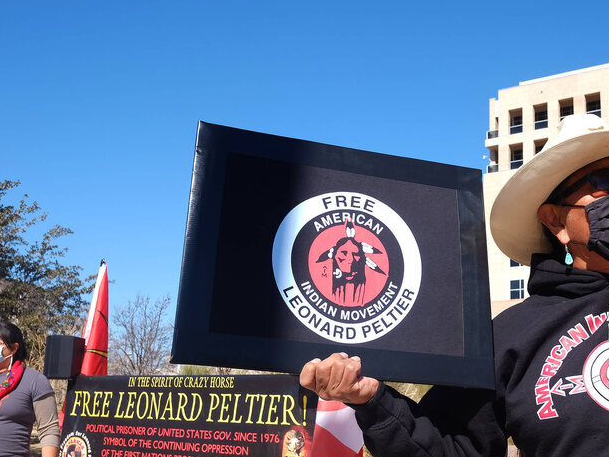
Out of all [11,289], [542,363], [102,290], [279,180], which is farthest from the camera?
[11,289]

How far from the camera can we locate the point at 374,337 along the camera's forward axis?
6.51 ft

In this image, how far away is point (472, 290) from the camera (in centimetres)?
207

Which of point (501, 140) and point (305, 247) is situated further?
point (501, 140)

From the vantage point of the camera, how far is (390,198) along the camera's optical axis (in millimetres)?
2205

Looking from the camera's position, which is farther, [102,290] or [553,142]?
[102,290]

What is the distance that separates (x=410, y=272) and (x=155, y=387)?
5.11 metres

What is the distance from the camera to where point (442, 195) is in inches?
87.5

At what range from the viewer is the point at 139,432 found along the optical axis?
6652mm

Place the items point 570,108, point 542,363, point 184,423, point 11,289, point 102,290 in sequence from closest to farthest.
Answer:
point 542,363 → point 184,423 → point 102,290 → point 11,289 → point 570,108

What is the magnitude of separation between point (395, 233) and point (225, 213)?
54 centimetres

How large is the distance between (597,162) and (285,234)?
3.22 feet

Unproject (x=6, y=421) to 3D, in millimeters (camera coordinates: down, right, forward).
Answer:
(1397, -2139, 5102)

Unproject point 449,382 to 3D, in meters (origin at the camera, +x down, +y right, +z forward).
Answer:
(0.44, 0.41, 1.89)

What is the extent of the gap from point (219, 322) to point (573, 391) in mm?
968

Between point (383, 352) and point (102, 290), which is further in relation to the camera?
point (102, 290)

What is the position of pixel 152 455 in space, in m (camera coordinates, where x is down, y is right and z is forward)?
(2.14, -1.43, 6.53)

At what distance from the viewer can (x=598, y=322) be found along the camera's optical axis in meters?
1.79

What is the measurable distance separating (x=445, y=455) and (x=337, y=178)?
0.91 m

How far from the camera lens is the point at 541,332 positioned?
186 cm

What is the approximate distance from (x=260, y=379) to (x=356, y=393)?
4405 mm

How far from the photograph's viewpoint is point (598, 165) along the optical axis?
6.69 ft

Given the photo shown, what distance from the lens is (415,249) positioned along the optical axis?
2145 mm
